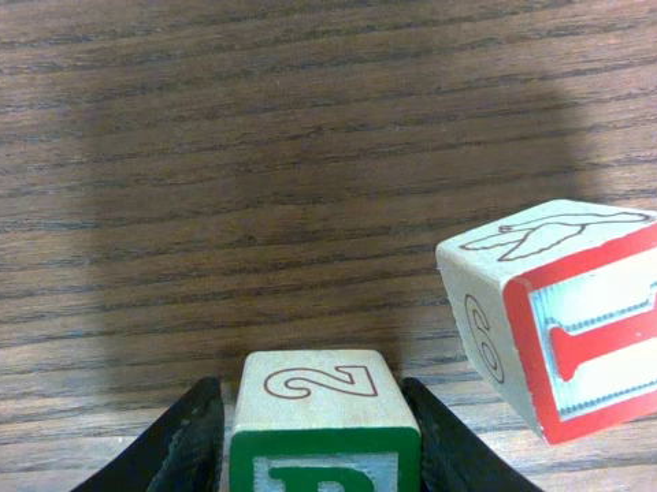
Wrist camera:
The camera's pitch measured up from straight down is 12 degrees.
